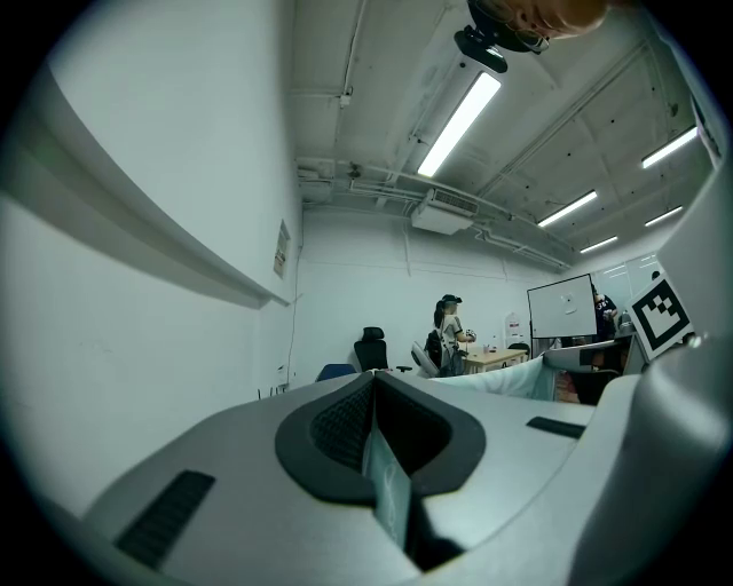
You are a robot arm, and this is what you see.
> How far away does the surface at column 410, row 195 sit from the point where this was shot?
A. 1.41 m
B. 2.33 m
B
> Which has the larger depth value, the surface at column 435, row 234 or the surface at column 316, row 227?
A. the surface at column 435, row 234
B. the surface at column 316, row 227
A
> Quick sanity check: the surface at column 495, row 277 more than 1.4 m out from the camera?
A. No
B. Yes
B
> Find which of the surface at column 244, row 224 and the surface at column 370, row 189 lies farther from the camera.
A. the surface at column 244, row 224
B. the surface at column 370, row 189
B
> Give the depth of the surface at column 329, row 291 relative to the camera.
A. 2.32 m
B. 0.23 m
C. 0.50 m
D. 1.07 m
A
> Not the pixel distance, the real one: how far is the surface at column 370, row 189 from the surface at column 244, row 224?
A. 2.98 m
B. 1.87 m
B
